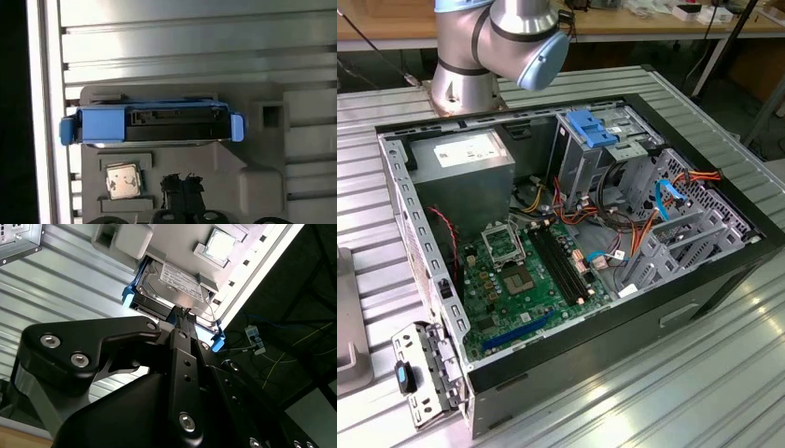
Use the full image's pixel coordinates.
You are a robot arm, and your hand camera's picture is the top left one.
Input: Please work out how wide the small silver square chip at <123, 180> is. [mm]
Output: 36 mm
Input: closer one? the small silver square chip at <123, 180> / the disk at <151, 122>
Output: The disk
